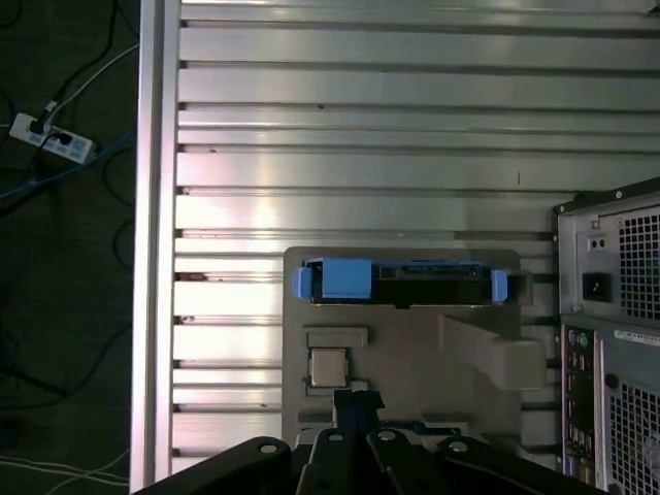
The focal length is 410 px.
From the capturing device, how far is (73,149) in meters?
1.20

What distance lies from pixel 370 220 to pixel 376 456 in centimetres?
29.2

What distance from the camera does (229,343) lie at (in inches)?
14.78

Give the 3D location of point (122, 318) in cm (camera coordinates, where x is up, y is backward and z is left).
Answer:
(-19.3, -119.1, 60.1)

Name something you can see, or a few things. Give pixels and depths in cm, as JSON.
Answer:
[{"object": "small square chip", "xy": [328, 365], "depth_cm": 35.9}]

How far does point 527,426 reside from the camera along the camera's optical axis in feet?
1.24

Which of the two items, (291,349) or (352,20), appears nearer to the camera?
(291,349)

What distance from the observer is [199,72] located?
1.264 ft

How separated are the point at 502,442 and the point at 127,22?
1.46m

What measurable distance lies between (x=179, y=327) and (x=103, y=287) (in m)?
0.97

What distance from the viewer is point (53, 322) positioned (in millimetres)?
1180

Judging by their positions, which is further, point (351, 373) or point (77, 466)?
point (77, 466)

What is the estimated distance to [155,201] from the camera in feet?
1.25

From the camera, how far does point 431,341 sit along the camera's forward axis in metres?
0.37

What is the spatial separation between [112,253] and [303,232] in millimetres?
1019

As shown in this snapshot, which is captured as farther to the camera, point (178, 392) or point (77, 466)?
point (77, 466)

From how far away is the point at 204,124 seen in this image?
38.4cm

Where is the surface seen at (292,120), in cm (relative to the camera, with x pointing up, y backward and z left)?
(12.5, -38.6, 3.3)
